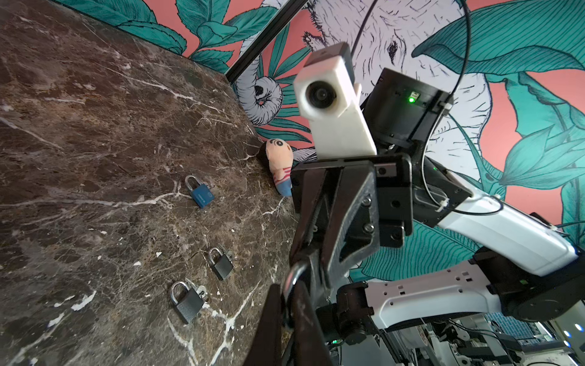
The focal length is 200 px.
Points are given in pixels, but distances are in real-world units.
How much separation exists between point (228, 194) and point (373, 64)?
21.93 inches

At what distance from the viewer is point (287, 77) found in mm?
742

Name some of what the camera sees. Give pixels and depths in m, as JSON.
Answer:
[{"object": "silver shackle", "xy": [292, 278], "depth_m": 0.092}]

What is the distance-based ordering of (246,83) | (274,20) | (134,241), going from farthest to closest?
(246,83), (274,20), (134,241)

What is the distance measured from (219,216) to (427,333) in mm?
1034

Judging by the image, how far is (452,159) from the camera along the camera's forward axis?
22.68 inches

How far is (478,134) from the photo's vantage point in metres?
0.54

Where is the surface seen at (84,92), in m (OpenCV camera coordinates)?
(-0.318, -0.123, 0.323)

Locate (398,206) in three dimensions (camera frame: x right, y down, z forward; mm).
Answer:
(89, 22, 163)

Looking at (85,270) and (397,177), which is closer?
(397,177)

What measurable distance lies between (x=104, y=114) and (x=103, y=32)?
0.672 ft

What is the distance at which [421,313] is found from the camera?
13.95 inches

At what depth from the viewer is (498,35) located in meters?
0.50

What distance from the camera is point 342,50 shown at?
0.14 m

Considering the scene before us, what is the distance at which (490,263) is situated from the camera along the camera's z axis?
1.037ft

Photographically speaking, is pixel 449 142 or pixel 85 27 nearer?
pixel 85 27

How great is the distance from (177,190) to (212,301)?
185 millimetres

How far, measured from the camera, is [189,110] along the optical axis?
502 mm
